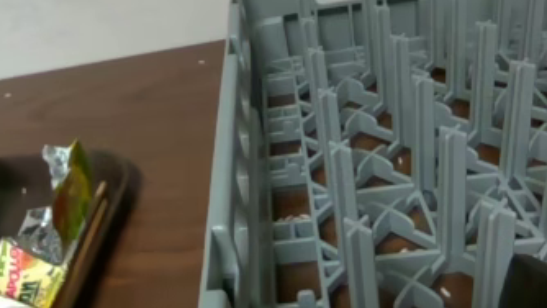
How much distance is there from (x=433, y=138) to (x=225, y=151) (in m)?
0.136

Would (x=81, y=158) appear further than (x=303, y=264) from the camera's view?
Yes

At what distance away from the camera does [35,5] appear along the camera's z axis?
0.567m

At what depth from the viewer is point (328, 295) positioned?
0.282 meters

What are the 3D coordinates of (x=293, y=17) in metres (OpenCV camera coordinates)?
(0.018, -0.127, 0.486)

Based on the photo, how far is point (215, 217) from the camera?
8.25 inches

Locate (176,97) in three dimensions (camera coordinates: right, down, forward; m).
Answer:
(-0.095, -0.055, 0.508)

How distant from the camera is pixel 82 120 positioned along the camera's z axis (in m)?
0.501

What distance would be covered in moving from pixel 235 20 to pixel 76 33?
0.294 meters

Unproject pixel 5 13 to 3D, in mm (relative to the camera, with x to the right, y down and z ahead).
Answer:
(-305, -159, 570)

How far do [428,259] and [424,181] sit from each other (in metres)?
0.057

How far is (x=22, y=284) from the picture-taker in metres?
0.301

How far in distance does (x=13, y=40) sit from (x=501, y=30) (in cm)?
51.1

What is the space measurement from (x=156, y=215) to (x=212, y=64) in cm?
22.8

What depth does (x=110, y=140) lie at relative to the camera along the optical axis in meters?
0.462

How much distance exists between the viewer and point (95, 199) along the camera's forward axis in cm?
36.4

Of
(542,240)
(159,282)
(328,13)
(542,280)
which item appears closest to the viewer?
(542,280)

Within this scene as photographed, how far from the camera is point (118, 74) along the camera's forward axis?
1.875 ft

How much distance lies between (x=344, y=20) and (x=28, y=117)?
329 mm

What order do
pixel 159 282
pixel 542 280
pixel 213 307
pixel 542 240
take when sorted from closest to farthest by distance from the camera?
pixel 542 280
pixel 213 307
pixel 542 240
pixel 159 282

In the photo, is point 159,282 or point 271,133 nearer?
point 159,282

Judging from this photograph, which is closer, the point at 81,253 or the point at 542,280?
the point at 542,280

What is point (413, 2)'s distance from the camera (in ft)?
1.563
